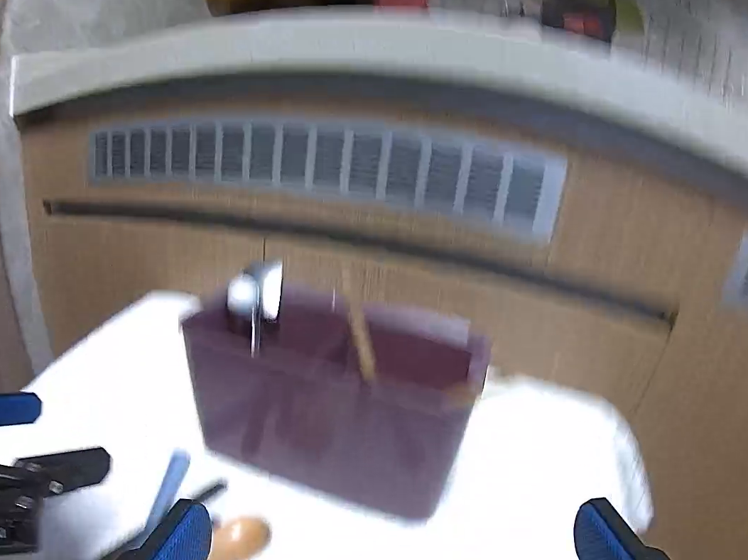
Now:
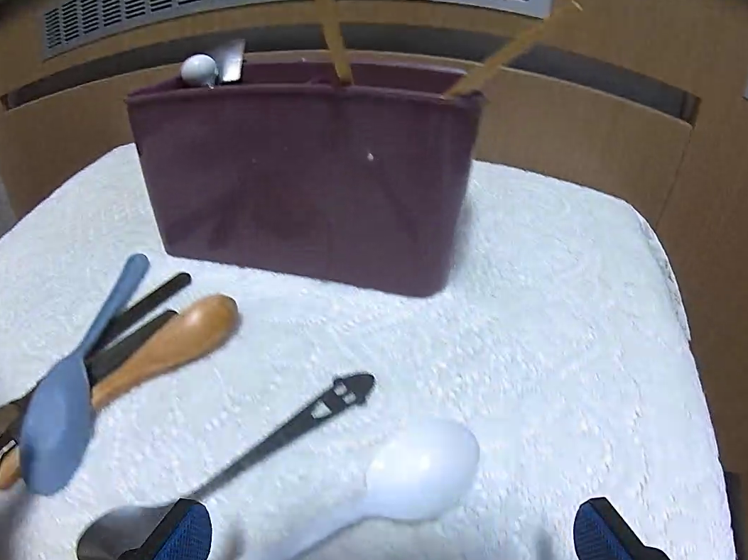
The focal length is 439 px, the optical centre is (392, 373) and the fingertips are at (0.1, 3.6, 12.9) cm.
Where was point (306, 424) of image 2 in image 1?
out of view
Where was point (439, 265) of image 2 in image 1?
[433, 501]
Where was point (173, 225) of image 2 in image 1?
[212, 422]
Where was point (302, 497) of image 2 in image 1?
out of view
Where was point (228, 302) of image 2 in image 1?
[263, 520]
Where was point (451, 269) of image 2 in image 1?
[444, 494]
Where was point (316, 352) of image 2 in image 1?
out of view
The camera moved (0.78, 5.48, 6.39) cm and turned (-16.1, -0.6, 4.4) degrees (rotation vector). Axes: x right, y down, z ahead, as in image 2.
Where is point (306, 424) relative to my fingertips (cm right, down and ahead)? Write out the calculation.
In image 1: out of view, so can't triangulate
Estimated depth ≈ 16.7 cm
Right of the camera = (x - centre x) · depth / focal length = (306 - 392) · 16.7 / 439 = -3.3 cm
Down from the camera = (y - centre y) · depth / focal length = (424 - 373) · 16.7 / 439 = 1.9 cm
From the fingertips = (right, down, depth) - fingertips = (-3.3, 1.9, 16.7) - (0.1, 3.6, 12.9) = (-3.4, -1.7, 3.8) cm
Between the fingers? no
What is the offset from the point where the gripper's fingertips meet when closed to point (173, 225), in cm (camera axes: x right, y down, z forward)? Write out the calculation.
In image 1: (212, 422)
Lens distortion: too large to triangulate
Estimated depth ≈ 21.6 cm
Right of the camera ≈ -12.4 cm
Down from the camera ≈ -8.4 cm
From the fingertips = (right, down, depth) - fingertips = (-12.4, -8.4, 21.6) - (0.1, 3.6, 12.9) = (-12.5, -12.0, 8.7) cm
Between the fingers? no
